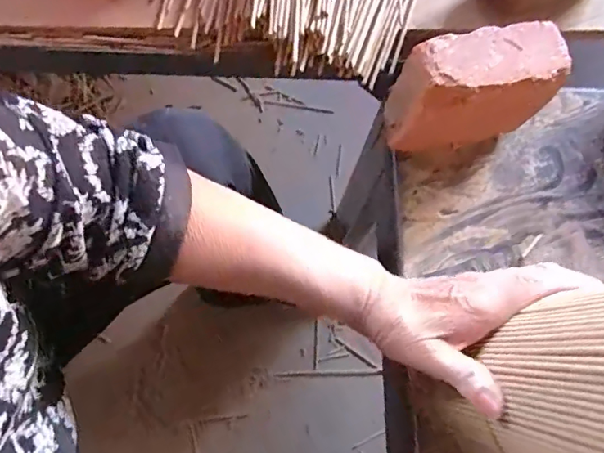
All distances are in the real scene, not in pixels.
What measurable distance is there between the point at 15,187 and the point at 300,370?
25.52 inches

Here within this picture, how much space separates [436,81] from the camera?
1.234ft

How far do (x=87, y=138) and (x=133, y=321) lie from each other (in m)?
0.585

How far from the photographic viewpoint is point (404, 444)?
0.456 meters

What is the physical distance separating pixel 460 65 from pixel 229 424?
0.665m

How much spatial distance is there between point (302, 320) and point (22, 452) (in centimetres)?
55.6

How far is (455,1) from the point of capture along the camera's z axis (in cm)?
49.9

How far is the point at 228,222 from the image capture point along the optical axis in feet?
1.174

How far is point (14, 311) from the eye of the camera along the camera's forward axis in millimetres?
312

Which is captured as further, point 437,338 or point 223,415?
point 223,415

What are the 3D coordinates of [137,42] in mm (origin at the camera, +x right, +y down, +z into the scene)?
(-153, -171, 477)

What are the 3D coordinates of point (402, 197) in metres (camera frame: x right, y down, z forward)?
(0.093, -0.027, 0.474)

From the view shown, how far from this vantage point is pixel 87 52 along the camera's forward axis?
1.559ft

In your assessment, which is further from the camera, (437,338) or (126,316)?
(126,316)

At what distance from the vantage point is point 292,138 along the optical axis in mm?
945

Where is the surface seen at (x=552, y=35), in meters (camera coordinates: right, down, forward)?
(0.190, -0.145, 0.388)

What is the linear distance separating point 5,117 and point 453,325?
0.977ft

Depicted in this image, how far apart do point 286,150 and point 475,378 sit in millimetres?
679

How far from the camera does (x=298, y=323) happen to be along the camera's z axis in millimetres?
857

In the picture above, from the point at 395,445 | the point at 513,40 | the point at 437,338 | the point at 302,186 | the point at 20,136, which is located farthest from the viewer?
the point at 302,186

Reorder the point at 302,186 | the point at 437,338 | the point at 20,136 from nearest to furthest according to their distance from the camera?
the point at 20,136 → the point at 437,338 → the point at 302,186

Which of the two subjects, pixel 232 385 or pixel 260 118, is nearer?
pixel 232 385

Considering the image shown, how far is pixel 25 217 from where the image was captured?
274 mm
